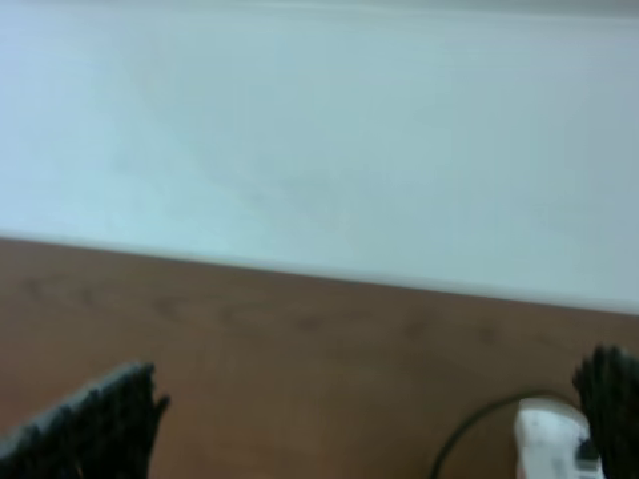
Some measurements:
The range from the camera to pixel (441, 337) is 537 mm.
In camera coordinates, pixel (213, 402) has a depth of 468 mm.
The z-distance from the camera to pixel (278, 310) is 592 mm.
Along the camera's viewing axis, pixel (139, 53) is 541 mm out.
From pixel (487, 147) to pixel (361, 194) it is 169 mm.
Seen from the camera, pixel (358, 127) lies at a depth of 525 mm.
